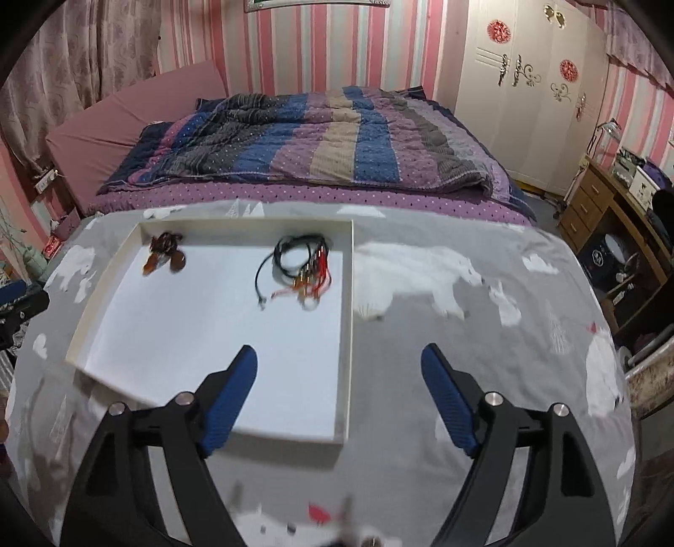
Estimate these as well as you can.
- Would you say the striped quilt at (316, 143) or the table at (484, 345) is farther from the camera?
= striped quilt
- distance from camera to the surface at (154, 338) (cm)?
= 23.2
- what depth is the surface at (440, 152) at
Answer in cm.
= 101.0
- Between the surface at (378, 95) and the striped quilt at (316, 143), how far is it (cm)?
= 126.0
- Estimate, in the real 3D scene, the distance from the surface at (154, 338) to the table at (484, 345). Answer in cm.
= 36.1
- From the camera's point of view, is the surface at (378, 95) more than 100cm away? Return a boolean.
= True
